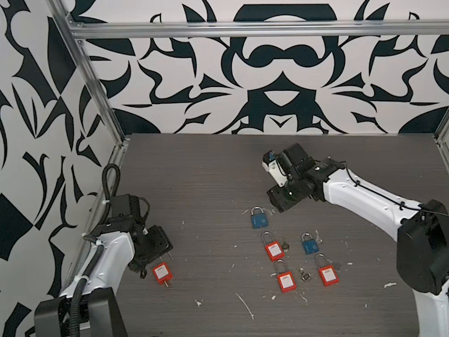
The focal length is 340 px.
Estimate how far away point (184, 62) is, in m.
1.063
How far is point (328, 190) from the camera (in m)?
0.661
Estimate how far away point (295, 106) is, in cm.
118.9
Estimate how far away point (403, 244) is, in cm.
52.6
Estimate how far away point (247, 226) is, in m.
1.023
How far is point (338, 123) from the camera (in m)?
1.255
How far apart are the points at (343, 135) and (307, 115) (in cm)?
17.1
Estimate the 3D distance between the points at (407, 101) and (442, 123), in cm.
17.1
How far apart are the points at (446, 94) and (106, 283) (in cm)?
117.1
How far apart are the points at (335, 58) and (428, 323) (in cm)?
77.4
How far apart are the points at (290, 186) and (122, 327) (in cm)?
45.7
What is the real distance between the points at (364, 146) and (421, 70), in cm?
31.3
